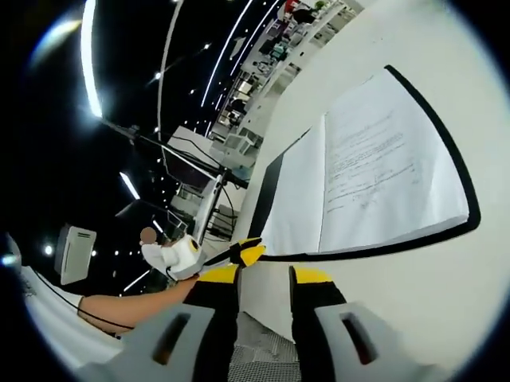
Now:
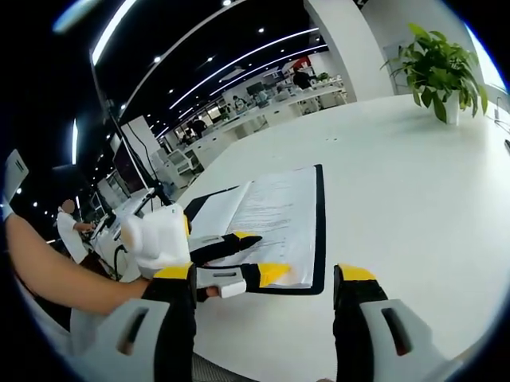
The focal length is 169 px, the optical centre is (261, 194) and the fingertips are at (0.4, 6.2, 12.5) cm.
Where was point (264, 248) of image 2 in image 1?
[388, 183]
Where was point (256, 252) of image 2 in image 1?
[379, 192]
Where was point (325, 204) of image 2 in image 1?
[426, 99]
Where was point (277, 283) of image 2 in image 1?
[426, 225]
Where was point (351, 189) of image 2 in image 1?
[439, 74]
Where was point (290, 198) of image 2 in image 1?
[384, 107]
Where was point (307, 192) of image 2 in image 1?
[399, 93]
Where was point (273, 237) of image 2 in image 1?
[392, 164]
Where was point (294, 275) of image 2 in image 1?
[446, 205]
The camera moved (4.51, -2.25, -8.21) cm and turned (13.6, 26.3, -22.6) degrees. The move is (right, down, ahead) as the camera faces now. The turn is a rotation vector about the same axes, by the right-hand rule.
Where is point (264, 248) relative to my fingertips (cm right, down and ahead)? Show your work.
In image 1: (388, 183)
Lens distortion: too large to triangulate
Depth ≈ 25.9 cm
Right of the camera ≈ 0.4 cm
Down from the camera ≈ 8.6 cm
Offset = (right, down, depth) - fingertips = (0.4, 8.6, 25.9) - (0.4, 6.2, 12.5) = (0.0, 2.4, 13.4) cm
Is that point where the fingertips would close? no
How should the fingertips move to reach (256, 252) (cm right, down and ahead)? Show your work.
In image 1: (379, 192)
Lens distortion: too large to triangulate
Depth ≈ 26.0 cm
Right of the camera ≈ -0.9 cm
Down from the camera ≈ 9.3 cm
Offset = (right, down, depth) - fingertips = (-0.9, 9.3, 26.0) - (0.4, 6.2, 12.5) = (-1.3, 3.1, 13.5) cm
Is that point where the fingertips would close? no
